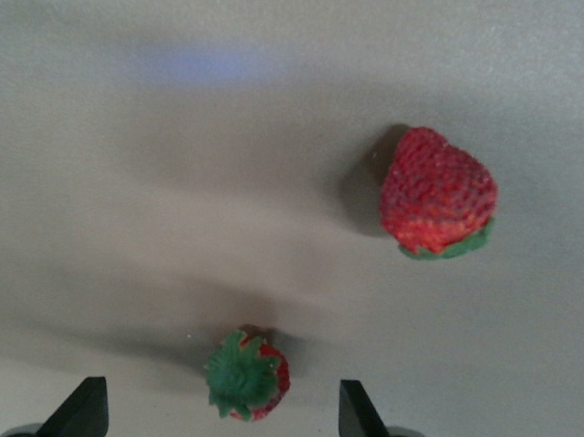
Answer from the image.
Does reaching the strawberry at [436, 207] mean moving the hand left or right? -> Right, as far as I can tell.
